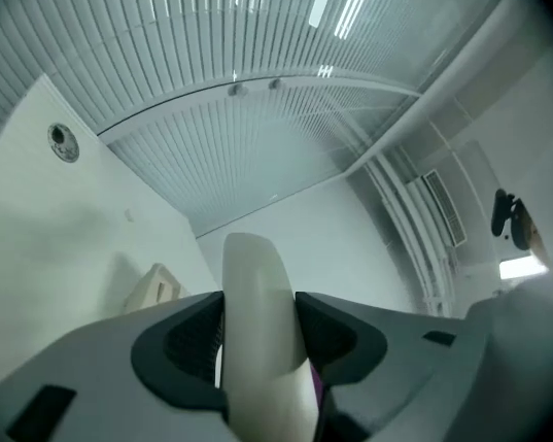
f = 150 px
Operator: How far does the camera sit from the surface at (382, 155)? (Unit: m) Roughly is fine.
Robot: about 1.43 m
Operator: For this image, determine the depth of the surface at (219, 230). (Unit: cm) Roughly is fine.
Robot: about 124 cm
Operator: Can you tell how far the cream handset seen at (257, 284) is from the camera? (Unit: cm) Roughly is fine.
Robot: about 9 cm
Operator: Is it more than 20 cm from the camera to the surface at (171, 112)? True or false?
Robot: true
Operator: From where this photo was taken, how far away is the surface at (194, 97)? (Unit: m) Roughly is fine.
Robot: about 0.25 m
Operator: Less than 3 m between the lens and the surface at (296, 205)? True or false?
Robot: true
